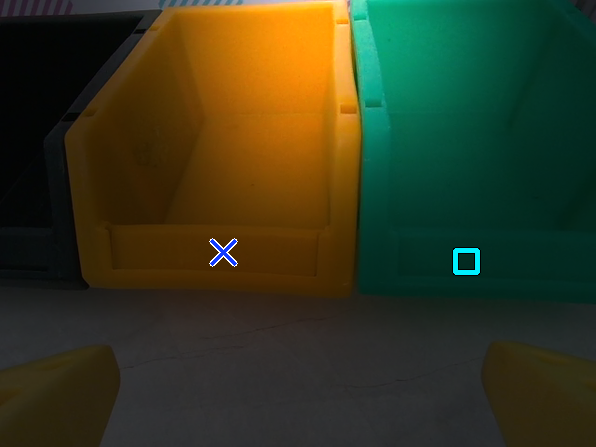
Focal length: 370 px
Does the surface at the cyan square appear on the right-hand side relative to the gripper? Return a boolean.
True
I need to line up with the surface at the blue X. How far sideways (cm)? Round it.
3 cm left to line up with the surface at the blue X.
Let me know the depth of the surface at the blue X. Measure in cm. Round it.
15 cm, roughly.
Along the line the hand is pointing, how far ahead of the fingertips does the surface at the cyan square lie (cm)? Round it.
It's 5 cm.
